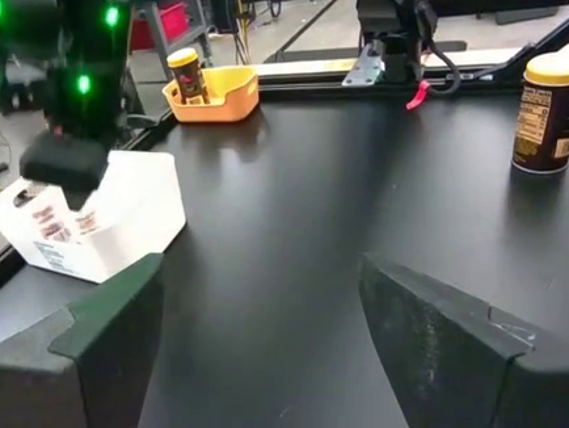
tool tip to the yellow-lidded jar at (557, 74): 41 centimetres
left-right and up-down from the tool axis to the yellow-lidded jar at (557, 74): right 28 centimetres, then up 3 centimetres
